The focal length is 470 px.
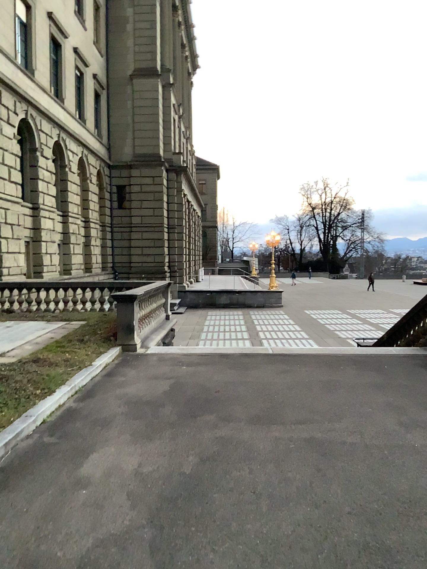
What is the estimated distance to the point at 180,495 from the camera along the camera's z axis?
10.7 feet

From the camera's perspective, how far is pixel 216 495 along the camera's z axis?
129 inches

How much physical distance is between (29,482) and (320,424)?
8.91 feet

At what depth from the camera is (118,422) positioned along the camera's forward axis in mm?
4734

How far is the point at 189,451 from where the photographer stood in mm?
4047

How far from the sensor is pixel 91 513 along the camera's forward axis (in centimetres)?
303

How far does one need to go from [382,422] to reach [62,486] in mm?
3109

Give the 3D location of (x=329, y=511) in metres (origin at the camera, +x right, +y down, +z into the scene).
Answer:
(0.76, 1.52, 3.08)

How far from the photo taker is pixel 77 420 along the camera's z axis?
15.7ft

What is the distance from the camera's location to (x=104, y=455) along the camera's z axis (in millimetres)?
3955

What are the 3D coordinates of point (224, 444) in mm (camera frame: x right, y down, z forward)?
(107, 1479, 4199)

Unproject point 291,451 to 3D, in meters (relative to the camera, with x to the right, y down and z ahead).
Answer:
(0.68, 1.49, 4.06)

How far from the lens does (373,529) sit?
2893mm

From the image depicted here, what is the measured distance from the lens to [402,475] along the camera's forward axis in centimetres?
363
